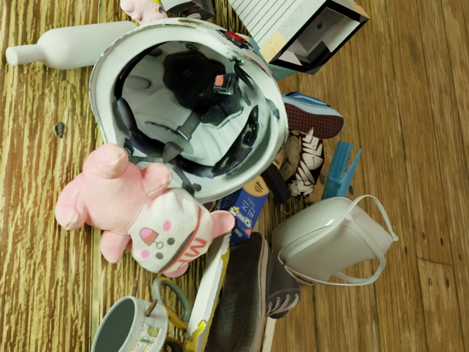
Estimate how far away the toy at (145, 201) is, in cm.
75.7
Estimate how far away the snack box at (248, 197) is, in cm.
98.7
